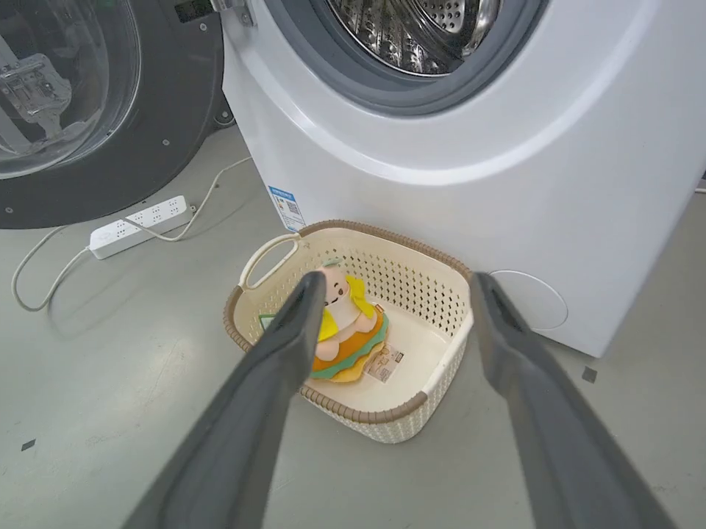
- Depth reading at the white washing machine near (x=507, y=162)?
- That's 13.6 inches.
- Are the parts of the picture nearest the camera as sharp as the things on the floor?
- No, the grey fingers closest to the camera look blurry while the things on the floor are clearer.
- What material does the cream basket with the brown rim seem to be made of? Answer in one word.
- Plastic
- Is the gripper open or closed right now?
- The gripper is open, with a wide gap between its two fingers.
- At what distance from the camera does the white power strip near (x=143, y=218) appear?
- I'd estimate 37.0 inches.
